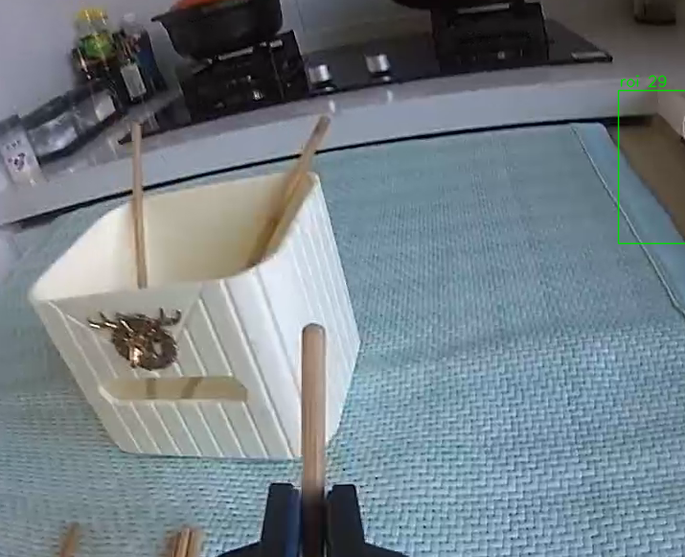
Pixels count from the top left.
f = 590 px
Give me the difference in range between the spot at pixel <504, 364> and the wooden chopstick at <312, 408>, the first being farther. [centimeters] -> I'd say 21.2 cm.
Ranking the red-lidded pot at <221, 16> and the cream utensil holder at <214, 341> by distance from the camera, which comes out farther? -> My answer is the red-lidded pot.
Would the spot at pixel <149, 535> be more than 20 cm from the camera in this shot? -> Yes.
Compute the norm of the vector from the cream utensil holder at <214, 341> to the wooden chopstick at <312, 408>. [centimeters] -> Just about 15.6 cm.
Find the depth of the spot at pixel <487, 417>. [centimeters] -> Estimated at 32.2 cm.
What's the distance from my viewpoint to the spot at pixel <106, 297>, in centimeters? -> Its depth is about 28.0 cm.
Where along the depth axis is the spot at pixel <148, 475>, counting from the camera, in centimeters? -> Roughly 33.8 cm.
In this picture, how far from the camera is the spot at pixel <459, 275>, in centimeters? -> 45.5 cm from the camera.
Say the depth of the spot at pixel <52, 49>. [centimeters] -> Around 106.8 cm.
